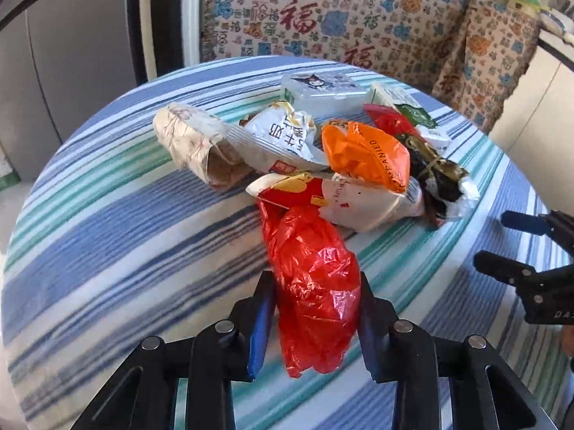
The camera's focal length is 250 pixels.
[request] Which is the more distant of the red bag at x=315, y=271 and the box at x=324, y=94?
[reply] the box
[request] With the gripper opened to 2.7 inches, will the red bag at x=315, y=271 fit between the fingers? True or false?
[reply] true
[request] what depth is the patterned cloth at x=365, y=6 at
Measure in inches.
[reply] about 22.5 inches
